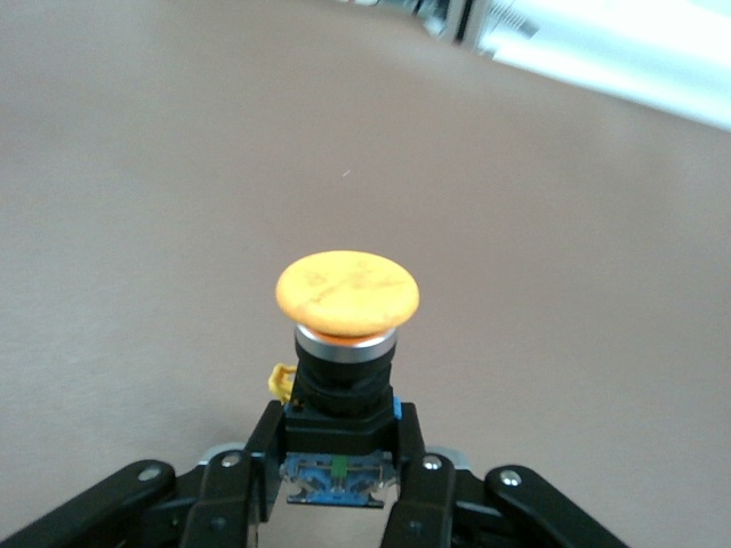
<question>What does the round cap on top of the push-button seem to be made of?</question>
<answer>It seems to be made of plastic.</answer>
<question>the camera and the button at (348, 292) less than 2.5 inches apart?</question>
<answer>Nope.</answer>
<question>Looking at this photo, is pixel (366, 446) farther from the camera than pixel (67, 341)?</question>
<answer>Nope.</answer>
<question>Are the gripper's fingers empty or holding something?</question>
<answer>They appear to be holding a push-button between them.</answer>
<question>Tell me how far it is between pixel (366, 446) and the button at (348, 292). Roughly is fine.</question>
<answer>Roughly 2 inches.</answer>
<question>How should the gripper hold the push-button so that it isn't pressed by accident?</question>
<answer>Grip it by the sides of its black body and keep clear of the cap.</answer>
